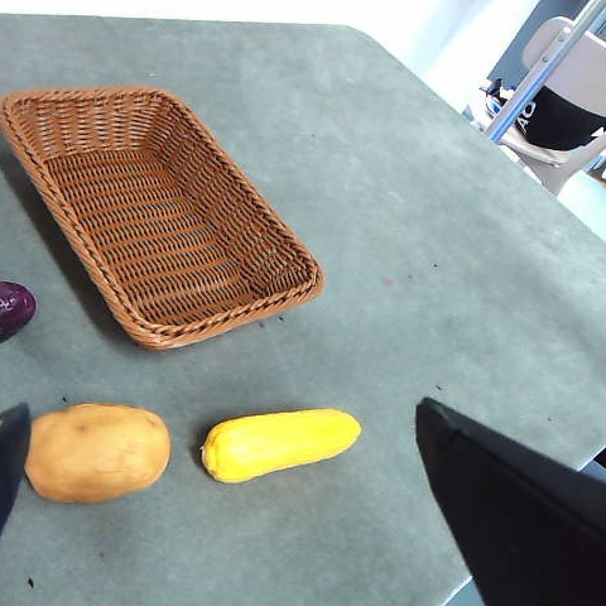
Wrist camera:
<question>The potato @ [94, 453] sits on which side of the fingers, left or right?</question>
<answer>left</answer>
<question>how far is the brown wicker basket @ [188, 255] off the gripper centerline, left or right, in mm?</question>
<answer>35 mm left</answer>
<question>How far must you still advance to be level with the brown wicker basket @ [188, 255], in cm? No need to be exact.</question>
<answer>~42 cm</answer>
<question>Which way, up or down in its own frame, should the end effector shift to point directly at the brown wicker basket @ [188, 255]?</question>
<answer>down</answer>
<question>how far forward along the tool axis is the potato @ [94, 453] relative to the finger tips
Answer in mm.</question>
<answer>~174 mm</answer>
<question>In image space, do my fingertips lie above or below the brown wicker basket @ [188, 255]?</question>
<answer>below</answer>
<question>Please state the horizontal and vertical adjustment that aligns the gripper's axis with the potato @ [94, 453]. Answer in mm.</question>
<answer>78 mm left, 131 mm down</answer>
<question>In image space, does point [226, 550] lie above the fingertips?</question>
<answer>no</answer>
